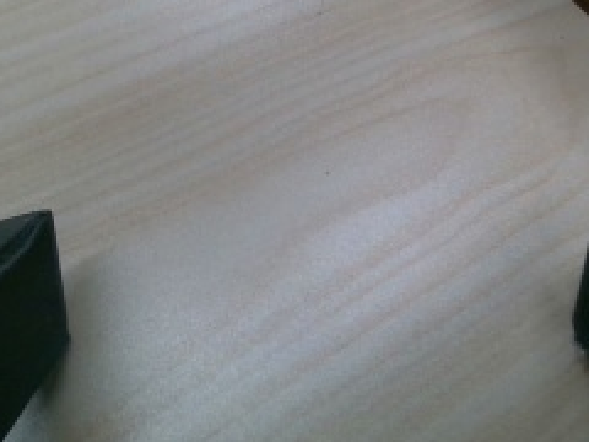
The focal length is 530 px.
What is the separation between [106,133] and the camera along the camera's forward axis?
4.51 inches

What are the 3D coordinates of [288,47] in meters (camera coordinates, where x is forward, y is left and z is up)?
(0.127, 0.002, 0.042)

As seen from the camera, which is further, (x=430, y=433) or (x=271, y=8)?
(x=271, y=8)

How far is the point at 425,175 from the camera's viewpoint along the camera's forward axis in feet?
0.373

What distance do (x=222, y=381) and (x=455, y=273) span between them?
0.159 feet

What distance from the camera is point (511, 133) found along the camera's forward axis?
0.119 metres

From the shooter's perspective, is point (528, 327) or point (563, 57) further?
point (563, 57)

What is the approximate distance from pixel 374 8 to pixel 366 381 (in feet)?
0.297

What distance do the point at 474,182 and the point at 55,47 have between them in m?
0.102

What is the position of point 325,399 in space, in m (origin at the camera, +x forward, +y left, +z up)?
(0.094, -0.005, -0.031)

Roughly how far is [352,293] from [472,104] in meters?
0.054

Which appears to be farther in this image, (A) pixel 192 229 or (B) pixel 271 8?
(B) pixel 271 8

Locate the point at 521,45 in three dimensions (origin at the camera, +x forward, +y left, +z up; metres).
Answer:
(0.130, -0.055, 0.043)

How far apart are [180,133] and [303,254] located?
3.8 cm

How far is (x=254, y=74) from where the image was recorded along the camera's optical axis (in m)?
0.123

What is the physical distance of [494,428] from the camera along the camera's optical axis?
0.094 meters

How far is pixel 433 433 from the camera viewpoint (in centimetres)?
9.3

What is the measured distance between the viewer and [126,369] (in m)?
0.094

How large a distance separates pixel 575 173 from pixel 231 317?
0.078 m

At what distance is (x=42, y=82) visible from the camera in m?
0.120

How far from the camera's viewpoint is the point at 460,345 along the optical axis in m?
0.099
